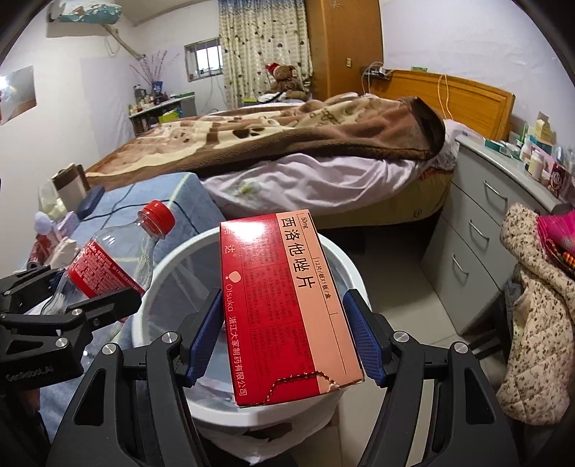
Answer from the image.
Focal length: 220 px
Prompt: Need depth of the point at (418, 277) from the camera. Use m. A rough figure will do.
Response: about 0.77 m

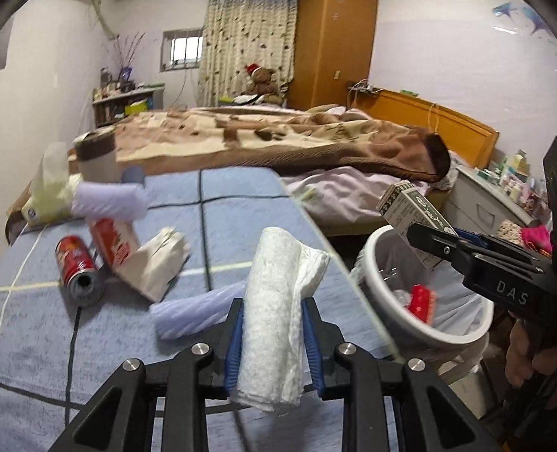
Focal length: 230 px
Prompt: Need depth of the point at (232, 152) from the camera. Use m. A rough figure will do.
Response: about 0.69 m

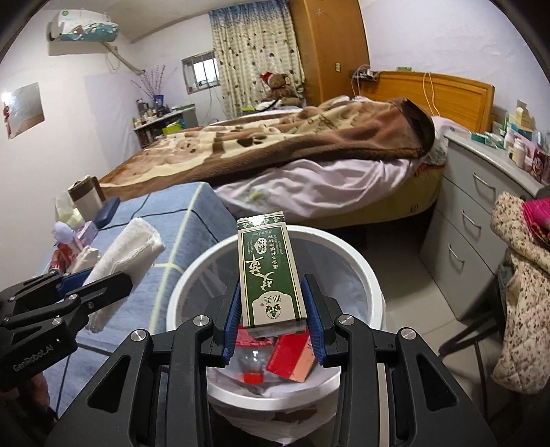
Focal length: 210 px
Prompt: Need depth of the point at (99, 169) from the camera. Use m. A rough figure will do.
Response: about 1.47 m

